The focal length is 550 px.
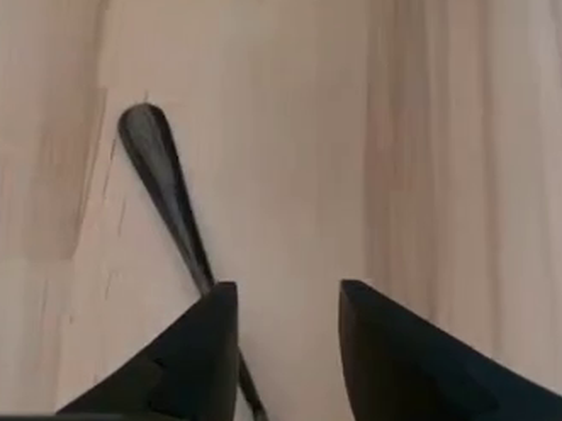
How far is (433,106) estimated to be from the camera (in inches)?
9.18

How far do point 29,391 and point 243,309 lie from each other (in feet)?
0.272

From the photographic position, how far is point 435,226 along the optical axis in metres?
0.220

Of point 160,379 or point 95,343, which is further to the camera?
point 95,343

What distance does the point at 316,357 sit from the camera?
20.4 cm

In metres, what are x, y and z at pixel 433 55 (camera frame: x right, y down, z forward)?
(0.065, -0.067, 0.239)

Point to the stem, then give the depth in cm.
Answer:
[182, 230], 21.0 cm

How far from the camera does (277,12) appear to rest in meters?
0.240

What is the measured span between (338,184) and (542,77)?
10.1cm

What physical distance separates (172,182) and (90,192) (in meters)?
0.033

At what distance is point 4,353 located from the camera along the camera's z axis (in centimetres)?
19.6

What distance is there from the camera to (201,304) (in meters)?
0.093

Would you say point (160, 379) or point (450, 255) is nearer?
point (160, 379)

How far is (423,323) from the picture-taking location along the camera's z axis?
8.8 centimetres

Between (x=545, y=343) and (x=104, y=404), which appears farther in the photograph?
(x=545, y=343)

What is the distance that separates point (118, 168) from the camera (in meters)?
0.217

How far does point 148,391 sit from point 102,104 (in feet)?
0.600

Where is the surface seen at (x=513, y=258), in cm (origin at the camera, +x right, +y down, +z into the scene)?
(9.0, 1.9, 21.9)
